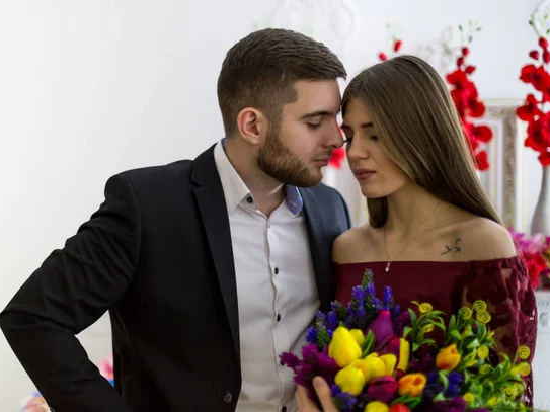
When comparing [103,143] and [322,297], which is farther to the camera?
[103,143]

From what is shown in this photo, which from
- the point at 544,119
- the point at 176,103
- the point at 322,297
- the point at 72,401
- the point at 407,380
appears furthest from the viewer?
the point at 176,103

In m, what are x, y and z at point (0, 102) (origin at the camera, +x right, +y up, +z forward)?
(-1.48, 0.56, 3.76)

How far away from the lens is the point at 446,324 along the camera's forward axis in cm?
183

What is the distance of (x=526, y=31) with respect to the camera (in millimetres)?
3476

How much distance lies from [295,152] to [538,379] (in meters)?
1.69

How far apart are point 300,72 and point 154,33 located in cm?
187

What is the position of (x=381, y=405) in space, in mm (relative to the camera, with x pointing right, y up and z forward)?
(195, -367, 1292)

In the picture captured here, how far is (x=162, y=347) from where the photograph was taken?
1962 millimetres

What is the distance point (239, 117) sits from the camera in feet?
7.06

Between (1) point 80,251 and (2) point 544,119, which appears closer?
(1) point 80,251

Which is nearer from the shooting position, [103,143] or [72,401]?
[72,401]

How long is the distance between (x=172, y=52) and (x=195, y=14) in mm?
232

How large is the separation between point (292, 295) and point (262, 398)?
31cm

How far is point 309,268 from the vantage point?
2173 mm

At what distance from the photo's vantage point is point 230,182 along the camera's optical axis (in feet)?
6.96

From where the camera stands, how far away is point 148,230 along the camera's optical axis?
193 centimetres

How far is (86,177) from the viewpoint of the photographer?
379 centimetres

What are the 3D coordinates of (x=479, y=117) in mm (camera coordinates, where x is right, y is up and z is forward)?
(908, 391, 3125)

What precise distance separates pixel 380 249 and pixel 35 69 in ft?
7.96

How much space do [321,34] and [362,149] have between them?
5.89ft

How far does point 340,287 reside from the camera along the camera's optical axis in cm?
215

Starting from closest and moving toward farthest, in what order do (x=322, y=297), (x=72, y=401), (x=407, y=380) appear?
1. (x=407, y=380)
2. (x=72, y=401)
3. (x=322, y=297)
